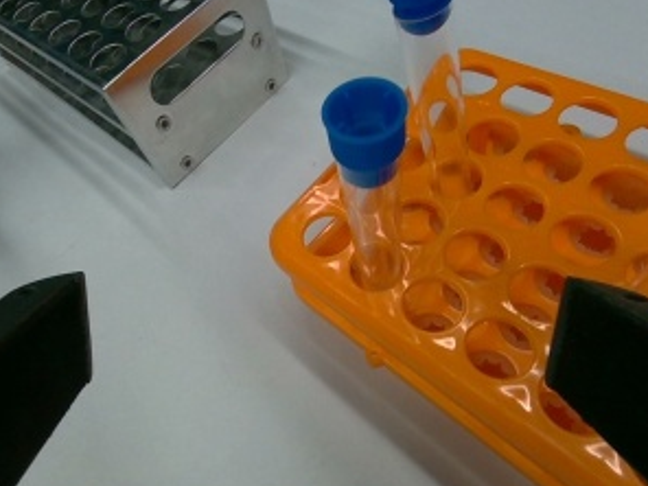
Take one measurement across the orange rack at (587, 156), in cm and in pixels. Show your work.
Physical size ≈ 13.0 cm
Opposite edges: (456, 419), (560, 78)
Size in pixels = sqrt((560 - 456)^2 + (419 - 78)^2) = 357 px
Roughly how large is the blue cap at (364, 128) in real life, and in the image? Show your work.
Physical size ≈ 2.1 cm
Opposite edges: (364, 77), (364, 187)
Size in pixels = 187 - 77 = 110 px
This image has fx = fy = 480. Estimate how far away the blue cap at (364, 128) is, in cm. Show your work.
Depth = focal length * physical size / size in pixels = 480 * 2.1 / 110 = 9.2 cm
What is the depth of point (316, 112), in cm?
27.4
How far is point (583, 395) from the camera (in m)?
0.08
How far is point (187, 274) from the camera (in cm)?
24.1
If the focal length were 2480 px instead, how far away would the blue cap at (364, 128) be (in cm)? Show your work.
Depth = focal length * physical size / size in pixels = 2480 * 2.1 / 110 = 47.3 cm
